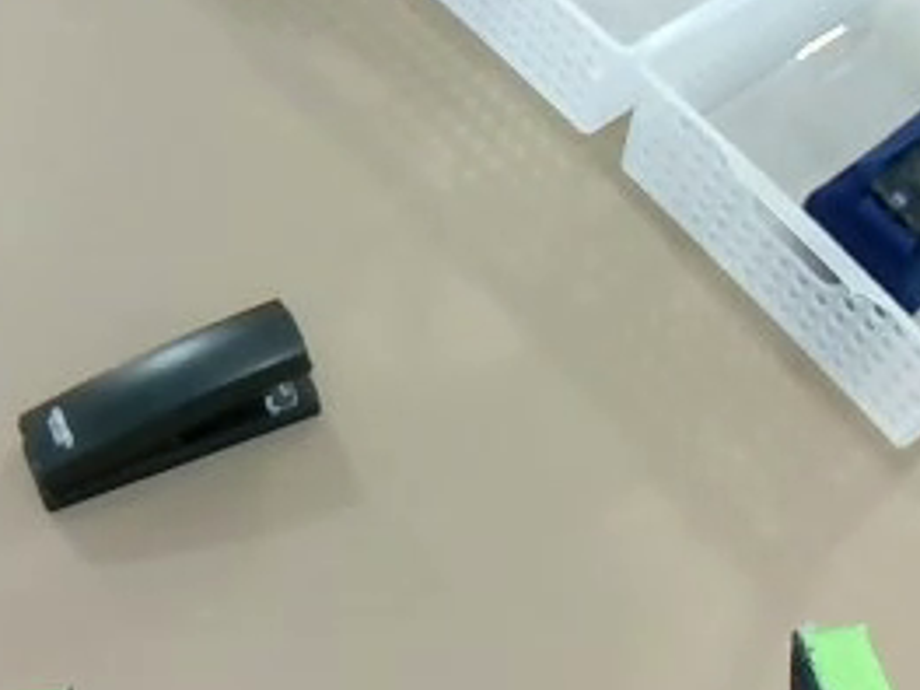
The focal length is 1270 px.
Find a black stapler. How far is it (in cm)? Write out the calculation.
Pixel: (225, 383)
Edge pixels: (25, 456), (304, 353)
Size in the image = √((304 - 25)² + (456 - 353)²) = 297 px
Real size ≈ 11.4 cm
Distance from the camera = focal length × real size / size in the image = 1270 × 11.4 / 297 = 48.7 cm
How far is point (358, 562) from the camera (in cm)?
49.6
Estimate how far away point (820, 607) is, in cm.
50.2
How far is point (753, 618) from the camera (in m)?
0.499
